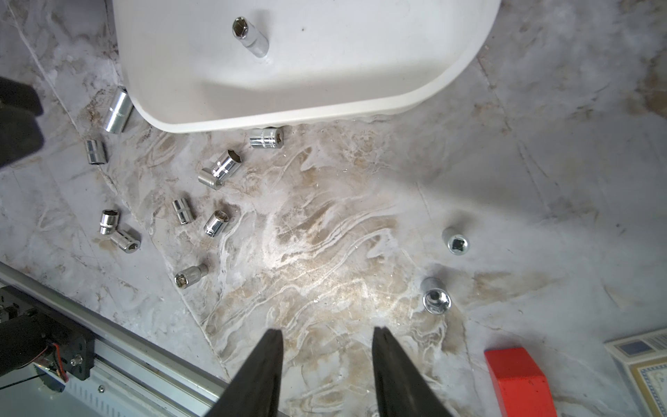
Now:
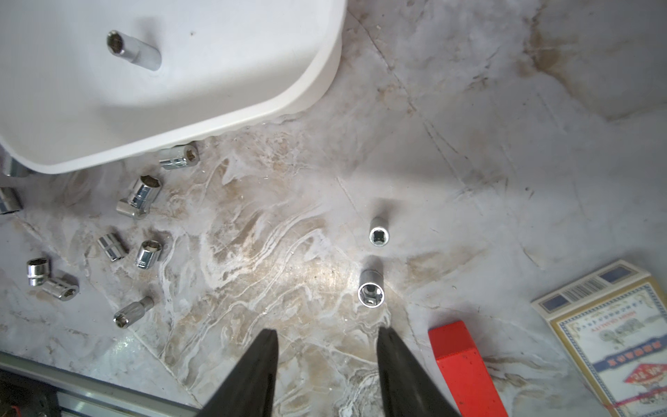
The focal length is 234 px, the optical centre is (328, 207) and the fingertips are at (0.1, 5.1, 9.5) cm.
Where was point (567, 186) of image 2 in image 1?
[665, 230]
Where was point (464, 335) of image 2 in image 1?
[529, 362]
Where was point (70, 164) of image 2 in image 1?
[179, 127]
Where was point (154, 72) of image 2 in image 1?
[259, 58]
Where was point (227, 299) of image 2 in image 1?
[281, 281]
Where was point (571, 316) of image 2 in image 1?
[655, 364]
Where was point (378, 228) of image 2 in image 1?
[458, 236]
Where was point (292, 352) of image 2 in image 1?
[335, 345]
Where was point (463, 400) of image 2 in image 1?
out of view
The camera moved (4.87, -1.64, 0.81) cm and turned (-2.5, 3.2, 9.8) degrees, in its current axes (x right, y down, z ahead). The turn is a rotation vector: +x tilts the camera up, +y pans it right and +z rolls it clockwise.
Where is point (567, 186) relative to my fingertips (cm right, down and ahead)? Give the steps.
In image 1: (665, 230)
Lens distortion: small
Corrected for the turn = (665, 230) rotated by (2.5, -3.2, -9.8) degrees = (627, 166)
Disparity in x = 627 - 567 = 60 px
Pixels from centre = 627 - 328 = 299 px
Depth = (focal length × move right - pixels from centre × move ahead) / disparity = (234 × 4.87 - 299 × 0.81) / 60 = (1139.58 - 242.19) / 60 = 897.39 / 60 = 15.0 cm
Right of the camera ≈ 15.4 cm
Down from the camera ≈ -1.2 cm
Offset = (right, down, depth) - fingertips = (15.4, -1.2, 15.0) - (0.1, 5.1, 9.5) = (15.3, -6.3, 5.5) cm
Between the fingers? no
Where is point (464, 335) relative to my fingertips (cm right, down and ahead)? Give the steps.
In image 1: (529, 362)
Lens distortion: small
Corrected for the turn = (529, 362) rotated by (2.5, -3.2, -9.8) degrees = (524, 309)
Disparity in x = 524 - 464 = 60 px
Pixels from centre = 524 - 328 = 196 px
Depth = (focal length × move right - pixels from centre × move ahead) / disparity = (234 × 4.87 - 196 × 0.81) / 60 = (1139.58 - 158.76) / 60 = 980.82 / 60 = 16.3 cm
Right of the camera ≈ 9.5 cm
Down from the camera ≈ 8.3 cm
Offset = (right, down, depth) - fingertips = (9.5, 8.3, 16.3) - (0.1, 5.1, 9.5) = (9.4, 3.2, 6.8) cm
Between the fingers? no
